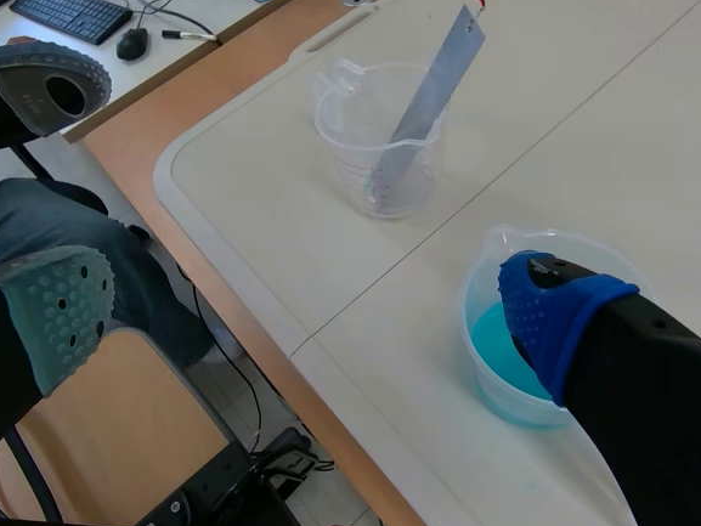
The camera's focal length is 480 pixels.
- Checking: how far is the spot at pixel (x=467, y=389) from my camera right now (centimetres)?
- The camera is 30.8 centimetres from the spot at pixel (x=467, y=389).
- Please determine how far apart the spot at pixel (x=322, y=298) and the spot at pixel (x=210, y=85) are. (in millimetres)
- I get 685 millimetres.
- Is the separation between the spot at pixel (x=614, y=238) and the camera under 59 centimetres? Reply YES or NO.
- YES
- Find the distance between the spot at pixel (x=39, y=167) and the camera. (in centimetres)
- It's 135.0 centimetres away.
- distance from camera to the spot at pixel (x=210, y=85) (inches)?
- It's 35.0 inches away.
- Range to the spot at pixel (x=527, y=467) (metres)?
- I'd say 0.279 metres.
